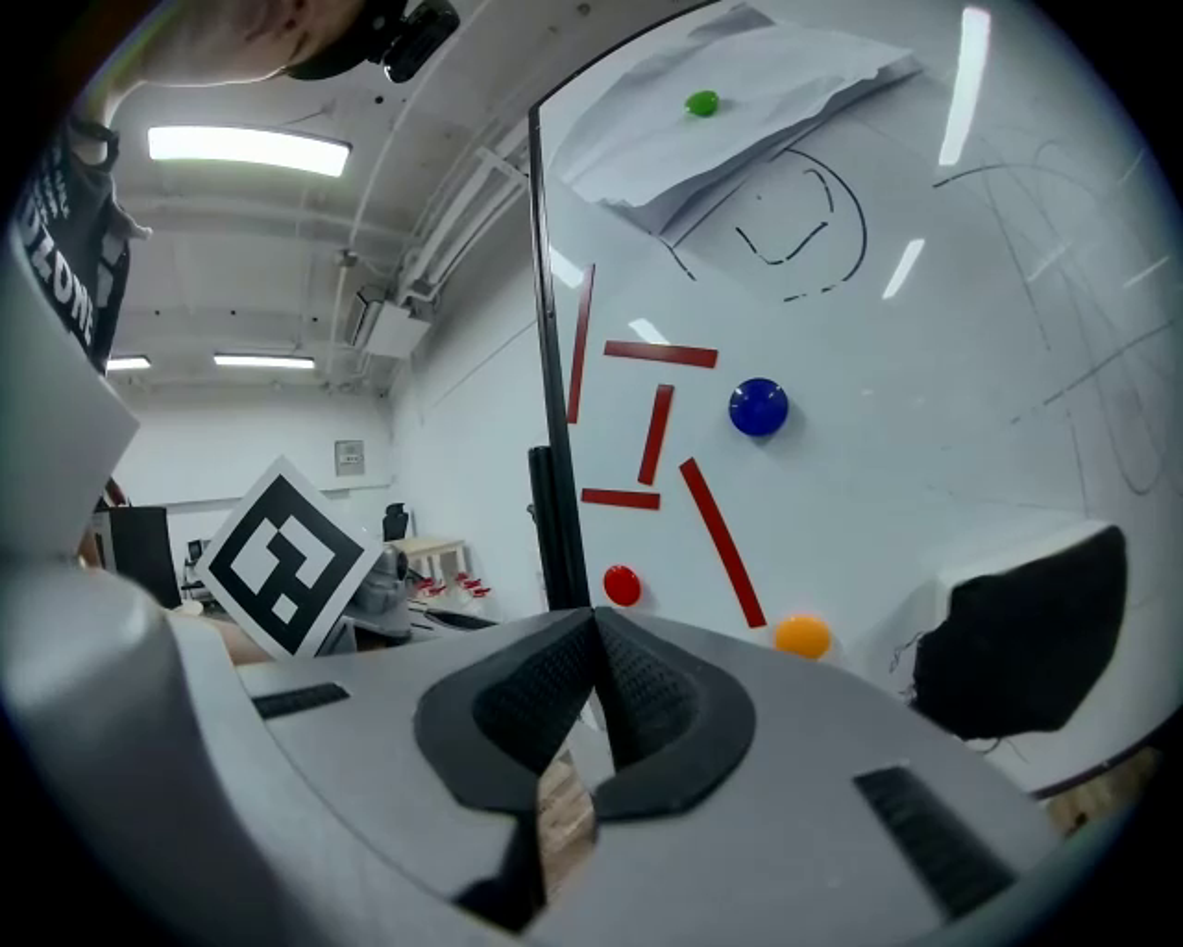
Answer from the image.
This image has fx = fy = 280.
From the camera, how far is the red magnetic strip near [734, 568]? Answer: 14.3 centimeters.
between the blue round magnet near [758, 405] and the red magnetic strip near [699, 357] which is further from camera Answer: The red magnetic strip.
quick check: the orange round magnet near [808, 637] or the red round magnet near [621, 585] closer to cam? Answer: The orange round magnet.
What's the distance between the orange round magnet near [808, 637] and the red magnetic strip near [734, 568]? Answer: 5.5 centimeters.
